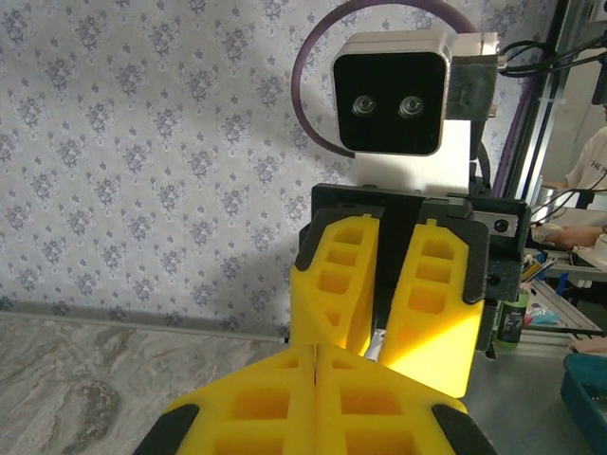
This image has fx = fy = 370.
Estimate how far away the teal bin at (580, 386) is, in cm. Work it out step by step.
True size ~ 12.3 cm
Opposite edges: (583, 354), (583, 435)
Size in the image = 435 - 354 = 81 px
Distance from the camera = focal length * true size / size in the image = 370 * 12.3 / 81 = 56.2 cm
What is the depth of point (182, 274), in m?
0.721
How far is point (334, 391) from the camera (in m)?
0.068
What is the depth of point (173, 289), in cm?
73.3
